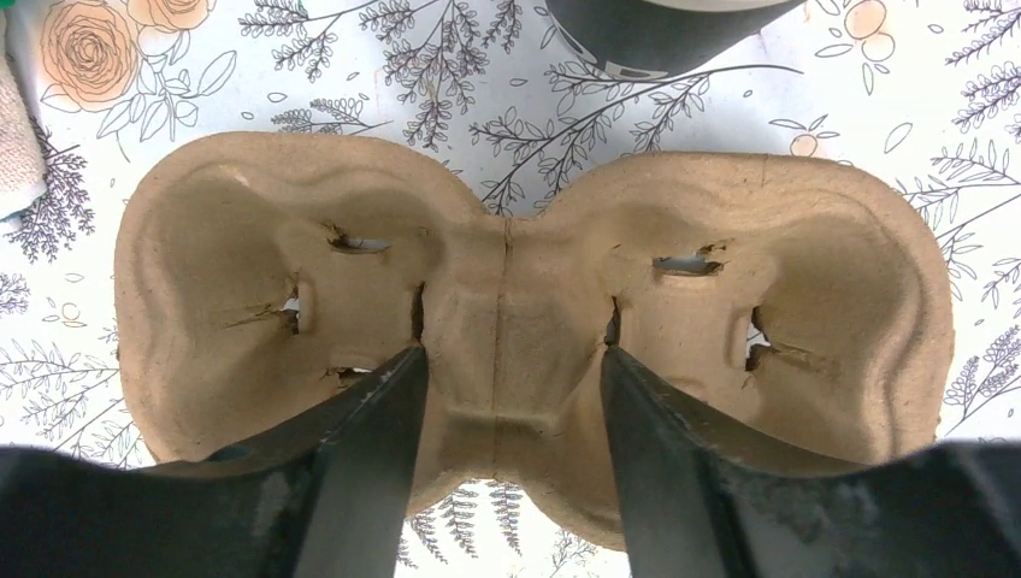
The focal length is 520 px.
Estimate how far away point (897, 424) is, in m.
0.119
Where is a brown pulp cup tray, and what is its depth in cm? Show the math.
Location: (253, 211)
Endpoints: (119, 326), (949, 362)
Span in pixels = √((949 - 119)² + (362 - 326)²) = 831 px
Physical span ≈ 21.1 cm
Depth = focal length · physical span / span in pixels = 520 · 21.1 / 831 = 13.2 cm
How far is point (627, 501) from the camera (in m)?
0.112
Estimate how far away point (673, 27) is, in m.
0.100
